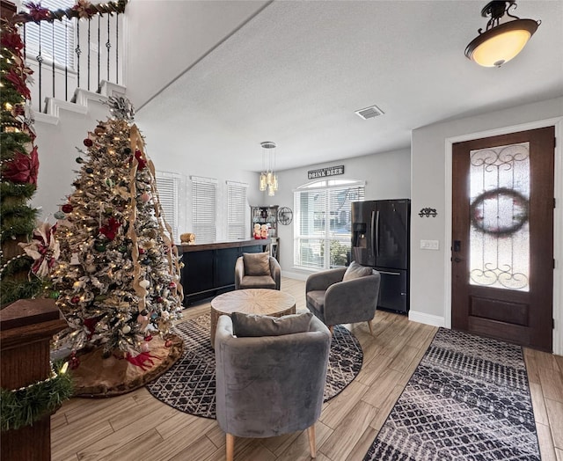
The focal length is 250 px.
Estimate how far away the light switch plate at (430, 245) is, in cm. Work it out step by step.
Endpoints: (420, 244), (439, 245)
True size ≈ 26.0 cm
Apparent size = √((439 - 420)² + (245 - 244)²) = 19 px
Distance = focal length × true size / apparent size = 250 × 26.0 / 19 = 342.1 cm
